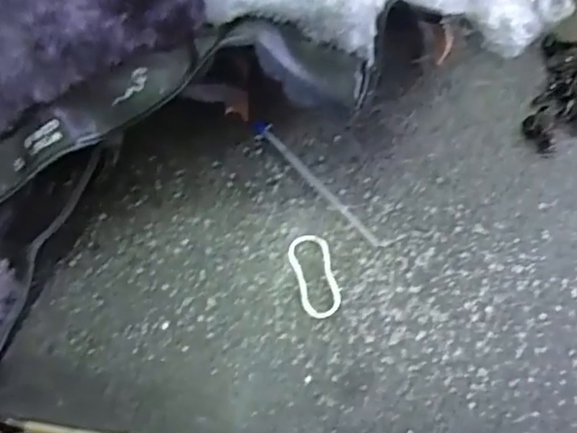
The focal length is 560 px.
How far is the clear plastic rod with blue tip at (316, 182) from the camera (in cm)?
34.1
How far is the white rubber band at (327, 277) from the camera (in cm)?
30.9
